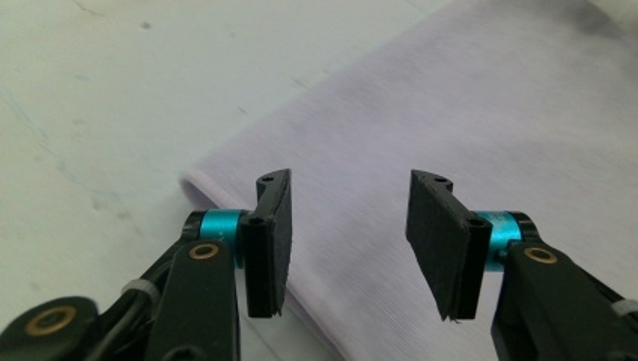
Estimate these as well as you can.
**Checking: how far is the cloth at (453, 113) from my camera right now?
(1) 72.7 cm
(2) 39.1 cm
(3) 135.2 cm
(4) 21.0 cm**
4

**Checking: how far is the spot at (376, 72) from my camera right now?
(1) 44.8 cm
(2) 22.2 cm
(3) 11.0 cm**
2

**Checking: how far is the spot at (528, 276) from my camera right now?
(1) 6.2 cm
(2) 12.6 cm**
1

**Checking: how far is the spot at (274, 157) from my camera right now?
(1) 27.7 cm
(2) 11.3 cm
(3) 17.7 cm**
3

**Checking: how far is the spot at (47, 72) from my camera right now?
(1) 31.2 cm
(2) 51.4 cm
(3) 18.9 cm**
3

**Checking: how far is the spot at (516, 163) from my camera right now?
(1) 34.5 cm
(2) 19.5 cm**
2

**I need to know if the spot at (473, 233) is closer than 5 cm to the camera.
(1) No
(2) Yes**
1

